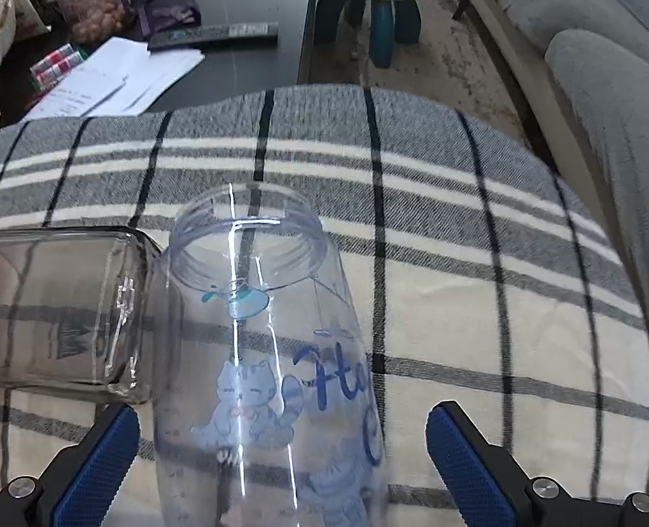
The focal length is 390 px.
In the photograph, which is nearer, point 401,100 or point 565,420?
point 565,420

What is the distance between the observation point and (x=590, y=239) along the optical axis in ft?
0.653

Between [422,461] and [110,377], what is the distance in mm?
123

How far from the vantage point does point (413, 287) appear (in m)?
0.177

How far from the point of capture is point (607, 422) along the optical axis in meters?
0.152

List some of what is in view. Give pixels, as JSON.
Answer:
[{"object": "clear glass", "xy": [46, 313]}]

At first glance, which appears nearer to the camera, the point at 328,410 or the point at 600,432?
the point at 328,410

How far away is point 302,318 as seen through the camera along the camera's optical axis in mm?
108

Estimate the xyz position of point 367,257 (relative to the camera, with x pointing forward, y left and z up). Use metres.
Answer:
(0.182, -0.020, 0.003)

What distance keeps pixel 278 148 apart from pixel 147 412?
14.9cm

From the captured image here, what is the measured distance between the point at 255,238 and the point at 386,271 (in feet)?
0.250

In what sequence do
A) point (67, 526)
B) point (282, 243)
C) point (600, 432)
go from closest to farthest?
1. point (67, 526)
2. point (282, 243)
3. point (600, 432)

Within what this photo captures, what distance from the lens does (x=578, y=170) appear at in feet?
2.058

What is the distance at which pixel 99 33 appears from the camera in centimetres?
40.4

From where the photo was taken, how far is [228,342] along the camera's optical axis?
0.101 m

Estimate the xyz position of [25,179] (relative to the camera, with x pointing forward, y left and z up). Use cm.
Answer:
(19.5, 18.9, 6.0)

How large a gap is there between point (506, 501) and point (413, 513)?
0.085m

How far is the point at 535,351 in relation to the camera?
0.167 m
